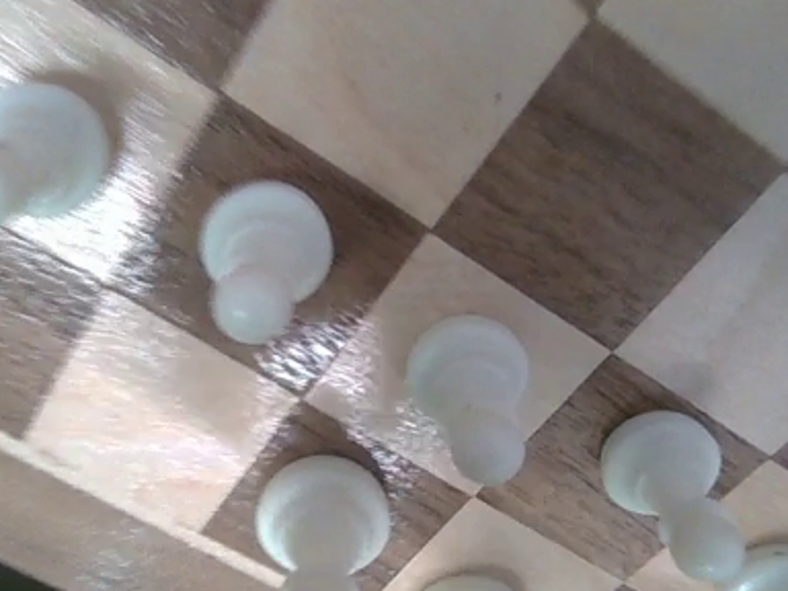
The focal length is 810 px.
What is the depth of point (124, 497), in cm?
12.5
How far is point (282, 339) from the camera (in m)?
0.11
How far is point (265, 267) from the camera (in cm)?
8.5
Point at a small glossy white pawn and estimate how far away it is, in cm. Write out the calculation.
Location: (659, 460)
Opposite edges: (621, 425), (742, 550)
Apparent span = √((742 - 621)² + (550 - 425)²) = 174 px
Physical span ≈ 2.3 cm
Depth = focal length × physical span / apparent span = 810 × 2.3 / 174 = 10.7 cm
